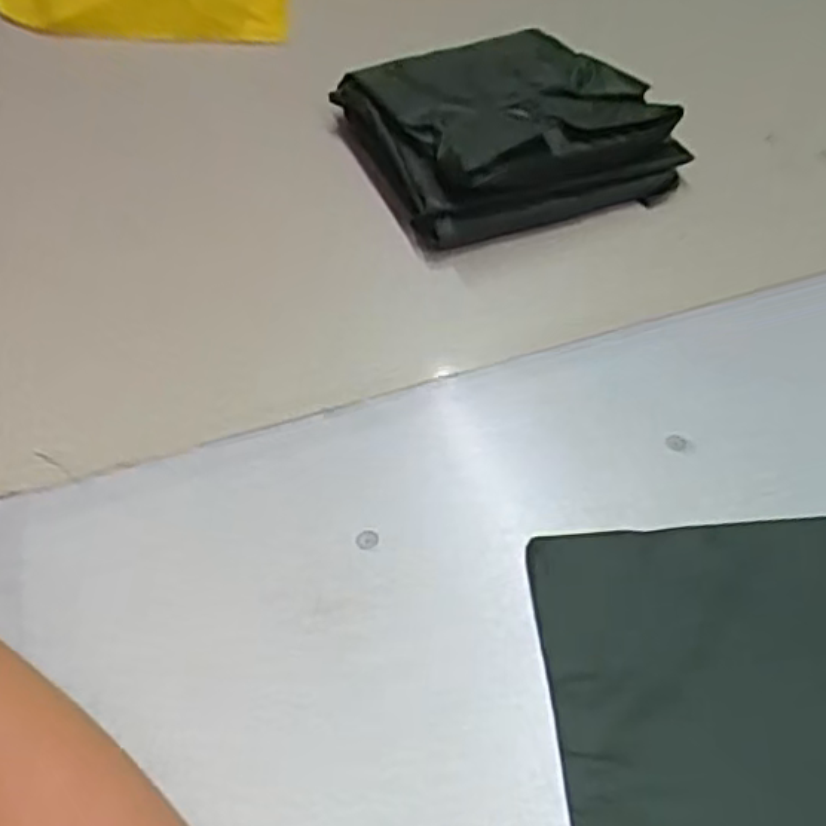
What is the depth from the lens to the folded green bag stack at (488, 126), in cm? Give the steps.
Opposite edges: (380, 172), (679, 105)
Actual span parallel to the image plane ≈ 30.3 cm
Apparent span = √((679 - 380)² + (172 - 105)²) = 306 px
Focal length ≈ 840 px
Depth = focal length · actual span / apparent span = 840 · 30.3 / 306 = 83.2 cm
